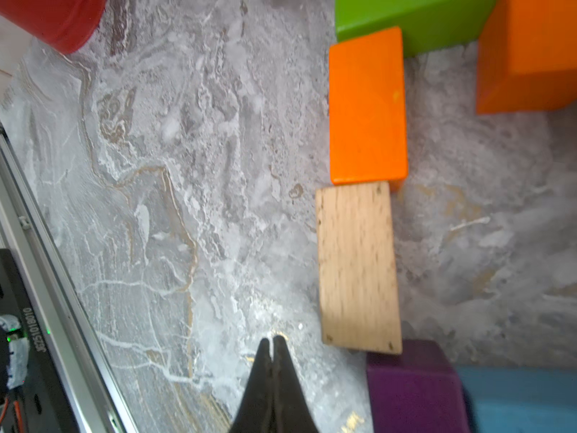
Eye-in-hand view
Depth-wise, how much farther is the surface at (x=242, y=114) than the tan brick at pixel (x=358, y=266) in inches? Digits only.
2.2
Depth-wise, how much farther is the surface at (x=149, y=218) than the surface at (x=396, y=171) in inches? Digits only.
3.0
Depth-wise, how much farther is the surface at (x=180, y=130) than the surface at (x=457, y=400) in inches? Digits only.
3.4
